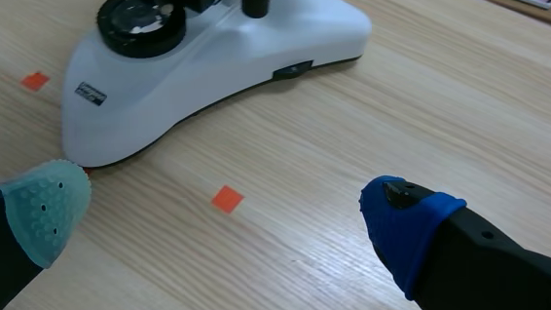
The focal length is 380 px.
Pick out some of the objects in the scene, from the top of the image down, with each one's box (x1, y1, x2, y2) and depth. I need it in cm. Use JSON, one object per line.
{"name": "orange square sticker", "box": [21, 72, 50, 92], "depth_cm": 34.5}
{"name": "orange square sticker", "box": [211, 185, 244, 213], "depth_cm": 30.3}

